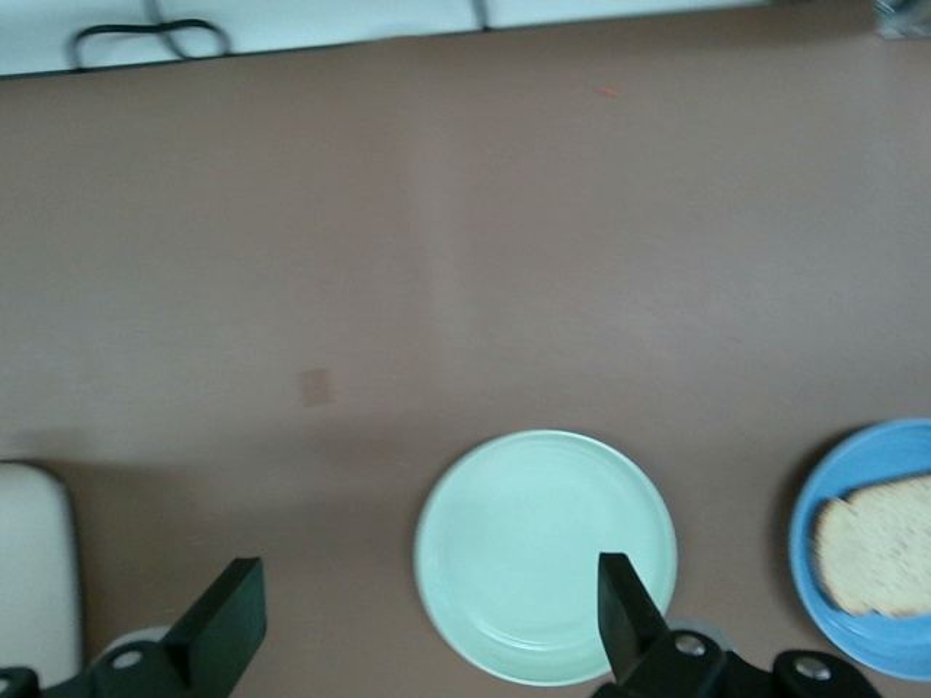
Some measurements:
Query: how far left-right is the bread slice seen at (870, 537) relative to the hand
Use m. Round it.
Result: Right: 0.32 m.
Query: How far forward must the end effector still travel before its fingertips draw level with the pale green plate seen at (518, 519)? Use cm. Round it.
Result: ~28 cm.
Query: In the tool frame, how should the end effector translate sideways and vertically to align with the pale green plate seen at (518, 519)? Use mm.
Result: Right: 49 mm, down: 96 mm.
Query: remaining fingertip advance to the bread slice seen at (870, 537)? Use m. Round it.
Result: ~0.26 m.
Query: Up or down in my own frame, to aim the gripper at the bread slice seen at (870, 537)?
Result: Down.
